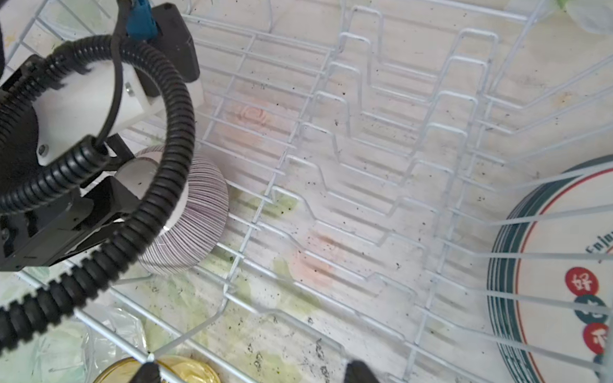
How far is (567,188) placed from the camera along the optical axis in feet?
0.890

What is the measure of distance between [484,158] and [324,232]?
0.487 ft

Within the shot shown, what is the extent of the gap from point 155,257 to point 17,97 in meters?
0.152

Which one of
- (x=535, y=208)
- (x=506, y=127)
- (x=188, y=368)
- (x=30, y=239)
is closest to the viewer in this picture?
(x=30, y=239)

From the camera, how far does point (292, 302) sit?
1.003 ft

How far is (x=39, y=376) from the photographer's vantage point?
302mm

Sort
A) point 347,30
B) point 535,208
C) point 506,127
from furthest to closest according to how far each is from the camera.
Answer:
point 347,30 → point 506,127 → point 535,208

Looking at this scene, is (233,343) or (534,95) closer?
(233,343)

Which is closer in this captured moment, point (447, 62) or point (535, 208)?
point (535, 208)

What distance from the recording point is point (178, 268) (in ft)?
0.902

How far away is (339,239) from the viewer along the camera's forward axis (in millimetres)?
317

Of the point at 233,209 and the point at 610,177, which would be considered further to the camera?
the point at 233,209

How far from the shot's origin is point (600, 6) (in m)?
0.359

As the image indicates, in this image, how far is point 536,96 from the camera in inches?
13.37

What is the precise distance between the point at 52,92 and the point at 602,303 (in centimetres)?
35.1

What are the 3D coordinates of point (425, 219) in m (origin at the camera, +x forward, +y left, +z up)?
(0.317, -0.097, -0.022)

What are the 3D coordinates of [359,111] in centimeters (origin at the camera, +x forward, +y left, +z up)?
(34.9, -4.8, 7.2)

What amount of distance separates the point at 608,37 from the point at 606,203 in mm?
162

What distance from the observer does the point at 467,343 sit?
0.949ft

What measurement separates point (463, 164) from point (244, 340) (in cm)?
23.6

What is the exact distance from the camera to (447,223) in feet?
1.034

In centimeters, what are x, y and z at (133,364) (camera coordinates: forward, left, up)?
(21.7, 11.4, -10.6)

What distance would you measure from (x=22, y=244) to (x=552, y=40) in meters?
0.438
